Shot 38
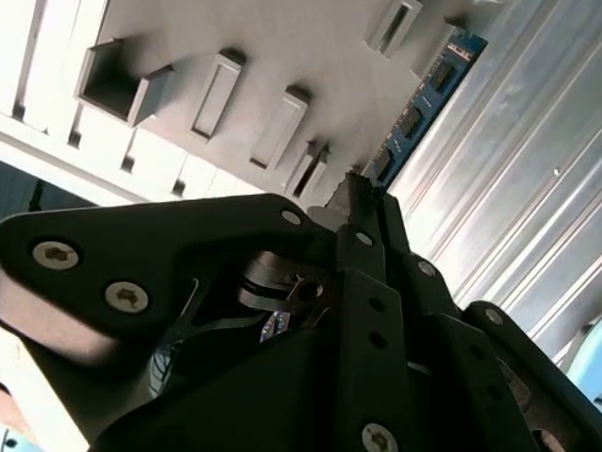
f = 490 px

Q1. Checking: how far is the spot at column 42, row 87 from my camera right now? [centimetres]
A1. 34.3

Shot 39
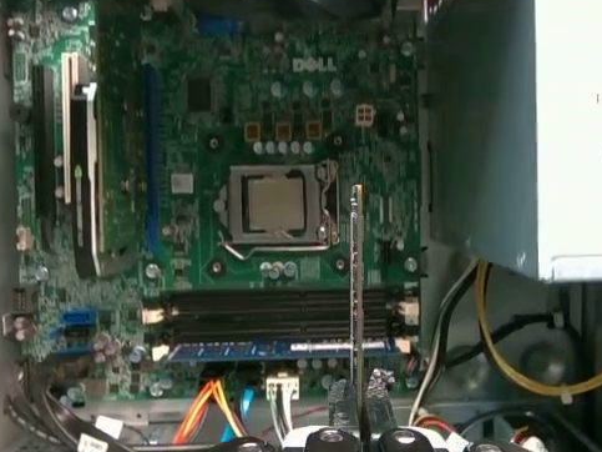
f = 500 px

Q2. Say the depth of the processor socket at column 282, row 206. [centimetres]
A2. 29.6

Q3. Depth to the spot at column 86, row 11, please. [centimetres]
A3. 29.8

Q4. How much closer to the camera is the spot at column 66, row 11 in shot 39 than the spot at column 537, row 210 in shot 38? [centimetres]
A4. 5.5

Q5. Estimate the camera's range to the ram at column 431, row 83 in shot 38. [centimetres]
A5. 15.7

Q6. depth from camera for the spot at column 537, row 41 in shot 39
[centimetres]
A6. 15.6

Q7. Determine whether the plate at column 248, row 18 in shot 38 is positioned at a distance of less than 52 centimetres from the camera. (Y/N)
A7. Y

